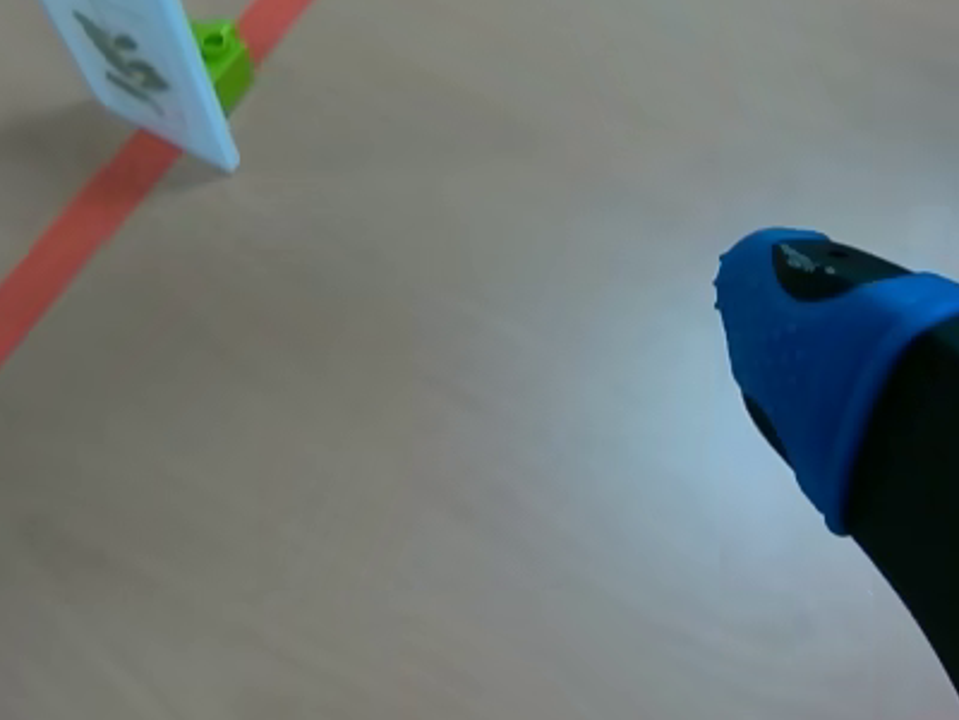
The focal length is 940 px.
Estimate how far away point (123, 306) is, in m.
0.31
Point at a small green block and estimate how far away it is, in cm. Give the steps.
Pixel: (224, 46)
Edge pixels: (214, 23), (241, 97)
Size in the image = sqrt((241 - 214)**2 + (97 - 23)**2) = 79 px
Physical size ~ 2.8 cm
Depth = focal length * physical size / size in the image = 940 * 2.8 / 79 = 33.3 cm
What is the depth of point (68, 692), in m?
0.26
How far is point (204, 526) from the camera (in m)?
0.28
